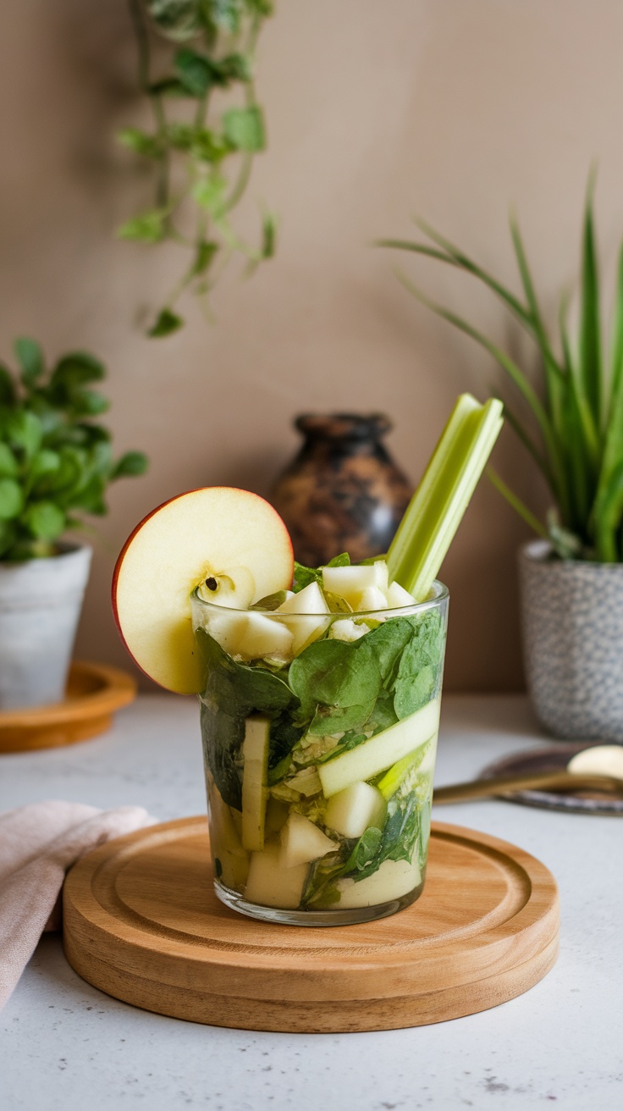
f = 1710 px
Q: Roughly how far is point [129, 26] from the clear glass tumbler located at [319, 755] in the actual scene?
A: around 565 millimetres
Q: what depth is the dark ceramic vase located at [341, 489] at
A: around 958 millimetres
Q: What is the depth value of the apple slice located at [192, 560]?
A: around 613 millimetres
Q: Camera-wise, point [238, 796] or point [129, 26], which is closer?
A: point [238, 796]
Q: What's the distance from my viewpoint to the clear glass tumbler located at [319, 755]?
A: around 581 millimetres
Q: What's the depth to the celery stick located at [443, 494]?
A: around 637 millimetres
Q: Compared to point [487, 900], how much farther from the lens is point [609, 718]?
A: around 287 millimetres
